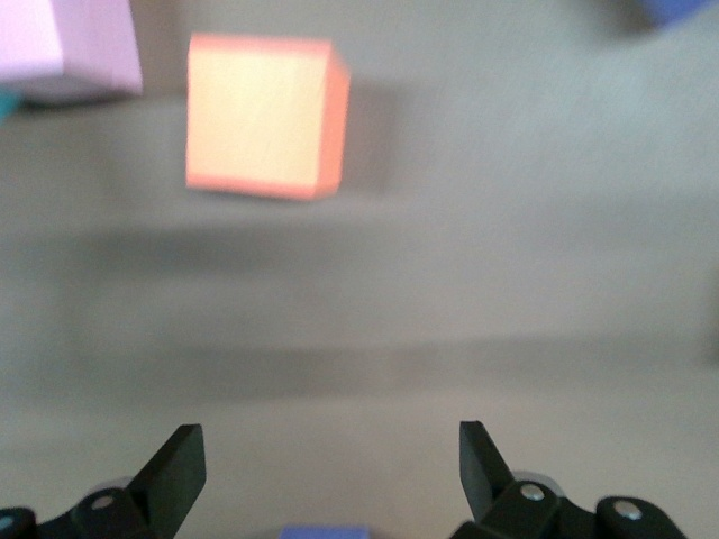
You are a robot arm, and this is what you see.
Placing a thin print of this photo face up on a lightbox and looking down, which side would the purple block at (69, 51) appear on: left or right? Left.
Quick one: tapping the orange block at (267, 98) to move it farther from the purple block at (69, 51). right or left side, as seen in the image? Left.
